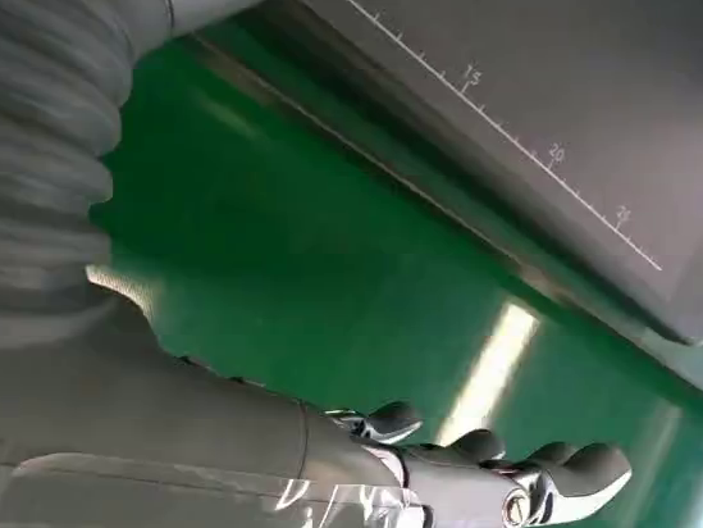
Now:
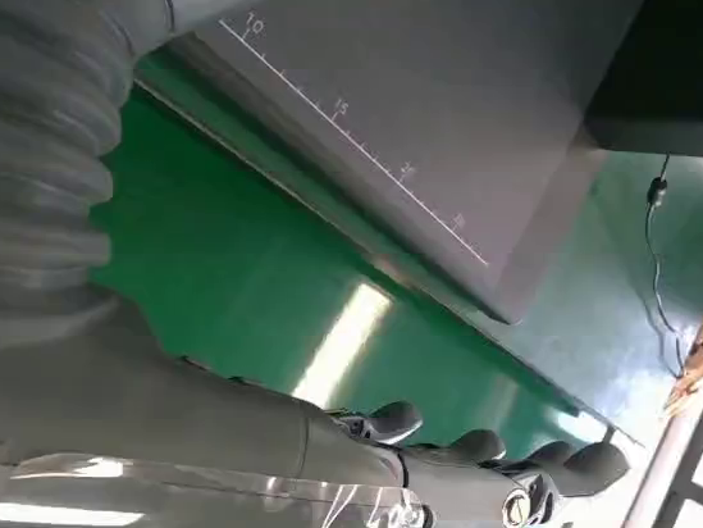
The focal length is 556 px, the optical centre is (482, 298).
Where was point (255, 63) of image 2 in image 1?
[371, 30]
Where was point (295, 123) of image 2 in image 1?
[420, 102]
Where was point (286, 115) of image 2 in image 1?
[409, 93]
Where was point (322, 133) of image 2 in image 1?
[452, 112]
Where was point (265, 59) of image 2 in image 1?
[383, 24]
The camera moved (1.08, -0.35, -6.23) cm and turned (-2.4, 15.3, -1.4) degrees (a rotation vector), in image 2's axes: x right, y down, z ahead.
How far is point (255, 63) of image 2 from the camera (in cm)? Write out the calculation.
Match in image 1: (371, 30)
Lens distortion: small
With the camera's turn undone = (371, 30) rotated by (2.4, -15.3, 1.4) degrees = (207, -32)
Parallax in y = -32 − 63 = -95 px
Pixels from centre = -32 − 298 = -330 px
Depth = (focal length × move down − pixels from centre × move ahead) / parallax = (556 × (-0.35) − (-330) × (-6.23)) / (-95) = (-194.6 − 2055.9) / (-95) = -2250.5 / (-95) = 23.7 cm
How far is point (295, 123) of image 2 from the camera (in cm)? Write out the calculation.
Match in image 1: (420, 102)
Lens distortion: small
With the camera's turn undone = (420, 102) rotated by (2.4, -15.3, 1.4) degrees = (264, 57)
Parallax in y = 57 − 123 = -66 px
Pixels from centre = 57 − 298 = -241 px
Depth = (focal length × move down − pixels from centre × move ahead) / parallax = (556 × (-0.35) − (-241) × (-6.23)) / (-66) = (-194.6 − 1501.43) / (-66) = -1696.03 / (-66) = 25.7 cm
